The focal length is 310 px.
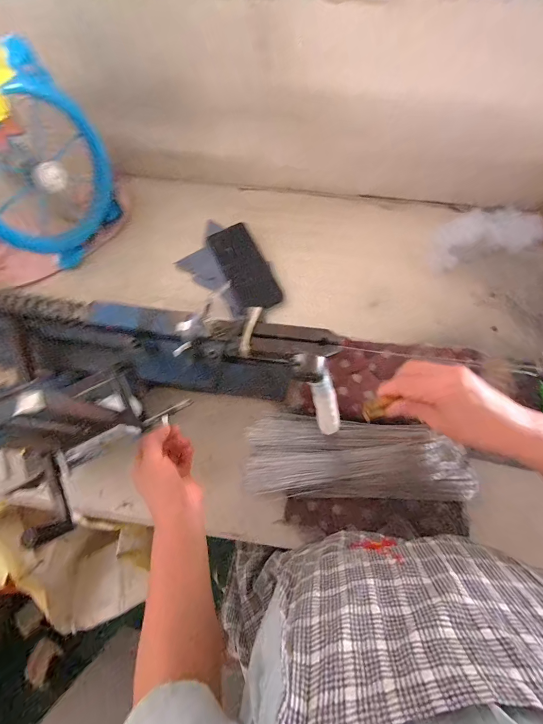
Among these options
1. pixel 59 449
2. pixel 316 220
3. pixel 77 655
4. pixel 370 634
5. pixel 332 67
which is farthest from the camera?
pixel 77 655

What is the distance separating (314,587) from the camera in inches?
10.16

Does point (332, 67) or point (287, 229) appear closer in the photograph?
point (332, 67)

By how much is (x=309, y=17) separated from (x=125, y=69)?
27.8 cm

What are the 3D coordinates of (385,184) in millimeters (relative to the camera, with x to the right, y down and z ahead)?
(214, -332, 588)

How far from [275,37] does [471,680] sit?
0.65 meters

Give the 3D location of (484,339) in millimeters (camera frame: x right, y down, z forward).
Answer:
(350, -36, 516)

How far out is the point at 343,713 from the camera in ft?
0.56

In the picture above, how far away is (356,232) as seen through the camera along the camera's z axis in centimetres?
56.7

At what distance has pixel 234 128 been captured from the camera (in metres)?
0.52

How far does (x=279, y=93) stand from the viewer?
0.47m

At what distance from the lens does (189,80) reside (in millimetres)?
472

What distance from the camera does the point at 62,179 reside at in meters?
0.47

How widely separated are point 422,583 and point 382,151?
2.022ft

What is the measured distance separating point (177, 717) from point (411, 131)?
0.75m

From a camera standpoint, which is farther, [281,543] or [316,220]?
[316,220]

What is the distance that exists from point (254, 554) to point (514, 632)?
12.55 inches

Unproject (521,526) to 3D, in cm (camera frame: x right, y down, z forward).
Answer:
(36.9, 24.3, 46.3)

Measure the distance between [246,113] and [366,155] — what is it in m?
0.21

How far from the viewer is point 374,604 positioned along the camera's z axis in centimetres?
22.9

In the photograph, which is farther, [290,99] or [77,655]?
[77,655]

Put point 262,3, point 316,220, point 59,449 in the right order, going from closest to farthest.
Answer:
1. point 59,449
2. point 262,3
3. point 316,220

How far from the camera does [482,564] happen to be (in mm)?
257
